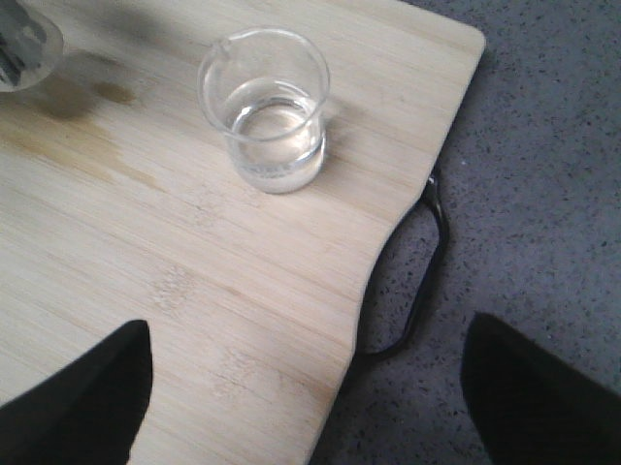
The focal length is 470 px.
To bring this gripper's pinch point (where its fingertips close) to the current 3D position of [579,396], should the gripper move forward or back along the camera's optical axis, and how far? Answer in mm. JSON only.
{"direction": "back", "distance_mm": 39}

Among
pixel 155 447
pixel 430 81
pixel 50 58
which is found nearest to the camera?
pixel 155 447

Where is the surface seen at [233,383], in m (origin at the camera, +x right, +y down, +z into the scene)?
(-0.033, 0.066, 0.196)

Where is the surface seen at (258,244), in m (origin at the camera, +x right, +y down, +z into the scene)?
(-0.025, 0.010, 0.215)

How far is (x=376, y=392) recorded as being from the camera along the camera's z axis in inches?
8.32

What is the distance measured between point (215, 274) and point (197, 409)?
5.5 cm

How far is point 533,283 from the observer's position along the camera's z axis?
0.740 ft

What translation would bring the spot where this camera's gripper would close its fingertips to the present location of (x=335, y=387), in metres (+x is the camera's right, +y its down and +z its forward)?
(0.008, 0.036, 0.078)

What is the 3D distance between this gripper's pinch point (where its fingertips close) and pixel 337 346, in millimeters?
86

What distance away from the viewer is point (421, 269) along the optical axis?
0.227 metres

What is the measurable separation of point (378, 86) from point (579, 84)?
4.44 inches

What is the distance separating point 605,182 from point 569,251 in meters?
0.043

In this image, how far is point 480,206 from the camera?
238mm

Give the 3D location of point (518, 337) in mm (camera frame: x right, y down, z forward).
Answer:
(43, 24, 100)

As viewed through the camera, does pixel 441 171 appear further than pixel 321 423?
Yes

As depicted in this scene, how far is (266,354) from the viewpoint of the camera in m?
0.200

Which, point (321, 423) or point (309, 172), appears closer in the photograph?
point (321, 423)

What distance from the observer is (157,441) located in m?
0.190

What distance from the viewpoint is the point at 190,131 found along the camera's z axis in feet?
0.766

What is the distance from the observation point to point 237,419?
192mm

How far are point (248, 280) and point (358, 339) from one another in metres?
0.057

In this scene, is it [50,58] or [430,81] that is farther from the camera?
[430,81]

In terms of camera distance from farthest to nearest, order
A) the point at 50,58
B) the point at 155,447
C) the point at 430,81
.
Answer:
1. the point at 430,81
2. the point at 50,58
3. the point at 155,447

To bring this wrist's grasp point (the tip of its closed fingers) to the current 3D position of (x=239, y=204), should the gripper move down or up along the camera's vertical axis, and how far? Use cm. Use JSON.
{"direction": "up", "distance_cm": 4.0}

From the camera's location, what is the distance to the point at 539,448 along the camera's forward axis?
8.4cm

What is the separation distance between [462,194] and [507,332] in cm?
14.7

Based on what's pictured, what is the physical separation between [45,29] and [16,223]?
3.44 inches
